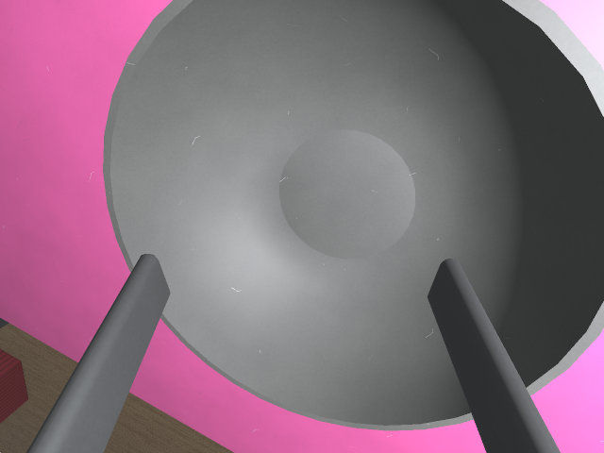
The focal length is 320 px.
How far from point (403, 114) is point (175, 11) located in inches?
3.20

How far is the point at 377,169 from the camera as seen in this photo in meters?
0.134

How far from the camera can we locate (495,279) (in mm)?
116

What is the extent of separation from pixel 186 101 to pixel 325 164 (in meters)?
0.061

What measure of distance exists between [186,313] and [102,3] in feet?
0.475

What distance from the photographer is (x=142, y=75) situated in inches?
3.68

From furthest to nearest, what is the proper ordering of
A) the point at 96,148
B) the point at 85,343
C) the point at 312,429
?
the point at 85,343 > the point at 312,429 > the point at 96,148

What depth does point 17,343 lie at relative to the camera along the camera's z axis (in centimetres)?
210.9

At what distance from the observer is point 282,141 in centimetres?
14.0

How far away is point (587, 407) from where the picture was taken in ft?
0.515

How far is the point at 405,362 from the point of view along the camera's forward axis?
0.134 metres

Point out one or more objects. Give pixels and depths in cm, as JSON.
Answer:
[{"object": "bowl", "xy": [362, 192], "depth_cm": 14.1}]

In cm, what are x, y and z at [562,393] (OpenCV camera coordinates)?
(12.9, 8.2, 15.8)

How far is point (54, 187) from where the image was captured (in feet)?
0.671

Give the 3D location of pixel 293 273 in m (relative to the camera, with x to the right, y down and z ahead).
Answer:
(-0.005, 0.024, 0.164)

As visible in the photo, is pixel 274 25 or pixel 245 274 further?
pixel 245 274

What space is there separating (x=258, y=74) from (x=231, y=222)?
0.226 feet

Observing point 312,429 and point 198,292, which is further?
point 312,429
